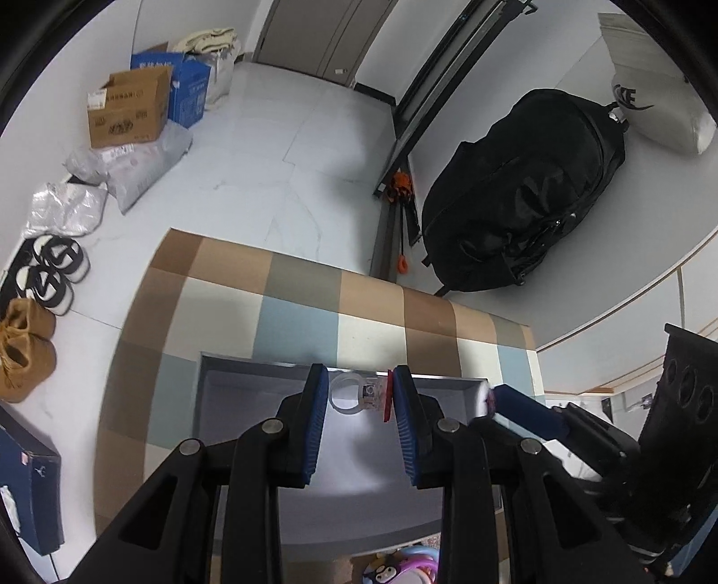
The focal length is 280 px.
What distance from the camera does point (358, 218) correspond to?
3.093 ft

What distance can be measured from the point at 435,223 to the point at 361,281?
33.7 centimetres

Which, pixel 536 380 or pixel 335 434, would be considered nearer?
pixel 335 434

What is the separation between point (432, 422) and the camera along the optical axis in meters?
0.080

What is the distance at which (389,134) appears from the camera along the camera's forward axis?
1449mm

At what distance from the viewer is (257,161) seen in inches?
34.83

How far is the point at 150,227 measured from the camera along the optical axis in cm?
59.3

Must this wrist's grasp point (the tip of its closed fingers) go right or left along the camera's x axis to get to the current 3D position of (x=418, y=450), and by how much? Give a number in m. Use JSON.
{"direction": "right", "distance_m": 0.017}

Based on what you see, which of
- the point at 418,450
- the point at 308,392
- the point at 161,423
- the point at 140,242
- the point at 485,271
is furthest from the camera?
the point at 140,242

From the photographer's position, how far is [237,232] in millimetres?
714

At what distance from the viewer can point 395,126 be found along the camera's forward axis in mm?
1569

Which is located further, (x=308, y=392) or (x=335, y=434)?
(x=335, y=434)

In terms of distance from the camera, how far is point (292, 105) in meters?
1.209

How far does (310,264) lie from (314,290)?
26 mm

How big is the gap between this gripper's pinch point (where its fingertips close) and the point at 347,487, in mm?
92

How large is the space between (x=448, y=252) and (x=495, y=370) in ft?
0.895

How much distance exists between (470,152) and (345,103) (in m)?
1.502

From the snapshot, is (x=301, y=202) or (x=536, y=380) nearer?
(x=536, y=380)

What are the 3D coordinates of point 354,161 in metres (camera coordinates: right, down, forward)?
(-0.018, -0.652, 1.127)

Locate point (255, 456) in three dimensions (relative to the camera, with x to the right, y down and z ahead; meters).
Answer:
(-0.028, 0.041, 0.063)

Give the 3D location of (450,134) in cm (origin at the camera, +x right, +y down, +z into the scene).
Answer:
(34.5, -63.9, 84.7)

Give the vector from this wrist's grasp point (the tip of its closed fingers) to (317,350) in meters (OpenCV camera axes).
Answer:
(-0.030, -0.002, 0.074)

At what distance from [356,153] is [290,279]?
118.3 centimetres

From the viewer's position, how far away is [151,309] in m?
0.158

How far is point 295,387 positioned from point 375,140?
4.978 ft

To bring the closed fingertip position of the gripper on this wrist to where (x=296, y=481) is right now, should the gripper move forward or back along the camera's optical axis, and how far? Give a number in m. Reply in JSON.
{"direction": "back", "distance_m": 0.067}

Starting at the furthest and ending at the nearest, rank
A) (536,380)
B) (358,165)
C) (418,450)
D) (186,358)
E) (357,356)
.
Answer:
(358,165)
(536,380)
(357,356)
(186,358)
(418,450)
